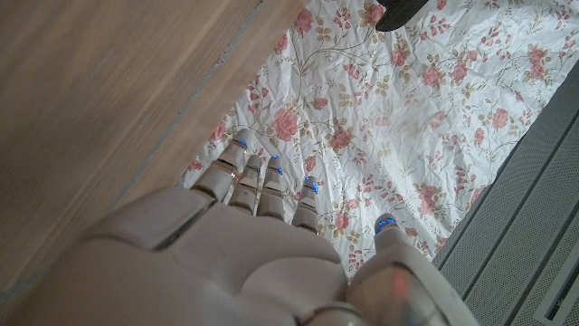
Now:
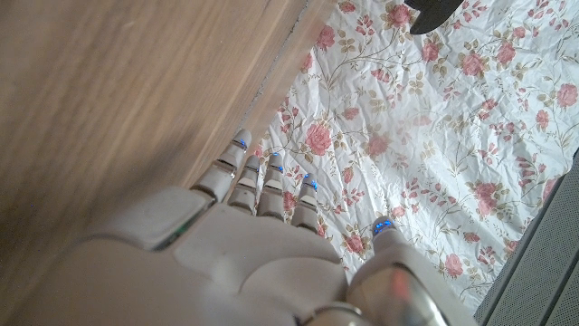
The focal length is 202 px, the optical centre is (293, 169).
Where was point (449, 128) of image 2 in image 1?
[405, 132]
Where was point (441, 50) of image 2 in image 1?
[408, 57]
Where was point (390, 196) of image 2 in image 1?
[347, 189]
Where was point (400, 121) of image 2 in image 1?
[364, 119]
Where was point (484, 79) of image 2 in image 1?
[439, 91]
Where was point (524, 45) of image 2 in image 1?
[474, 68]
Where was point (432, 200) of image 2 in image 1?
[383, 196]
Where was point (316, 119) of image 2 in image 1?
[285, 104]
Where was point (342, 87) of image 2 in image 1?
[314, 75]
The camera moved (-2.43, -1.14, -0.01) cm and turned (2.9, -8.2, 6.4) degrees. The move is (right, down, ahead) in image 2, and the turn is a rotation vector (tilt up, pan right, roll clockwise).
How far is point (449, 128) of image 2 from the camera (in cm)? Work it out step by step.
Same point in image 1: (405, 132)
Lens distortion: small
Without the rotation = (405, 132) rotated by (-2.9, 8.2, -6.4) degrees = (440, 125)
Disparity in x = 440 − 449 = -9 px, too small to triangulate
Estimated depth ≈ 58.8 cm
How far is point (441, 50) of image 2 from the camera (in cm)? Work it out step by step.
Same point in image 1: (408, 57)
Lens distortion: small, but non-square pixels can throw off triangulation
Estimated depth ≈ 56.3 cm
